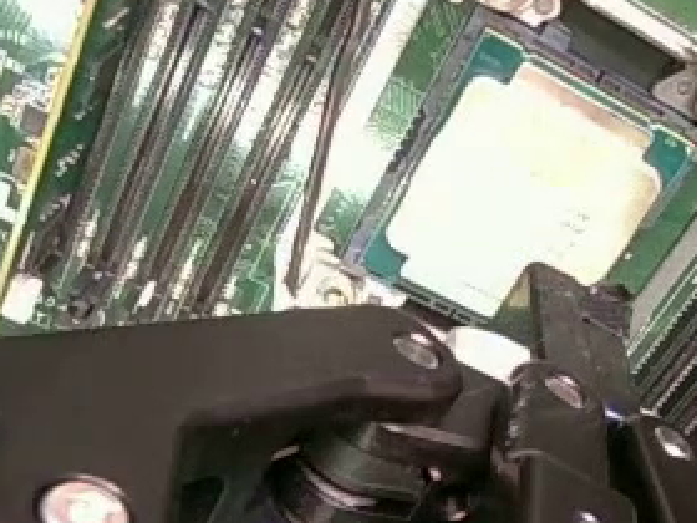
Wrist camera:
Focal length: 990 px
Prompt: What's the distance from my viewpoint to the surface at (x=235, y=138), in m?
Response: 0.193

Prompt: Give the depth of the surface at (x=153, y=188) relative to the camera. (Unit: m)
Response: 0.199

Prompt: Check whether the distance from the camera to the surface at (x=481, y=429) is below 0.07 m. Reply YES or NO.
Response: NO

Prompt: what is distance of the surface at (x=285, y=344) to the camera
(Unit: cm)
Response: 10.2

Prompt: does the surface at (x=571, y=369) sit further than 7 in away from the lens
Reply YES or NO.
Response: NO

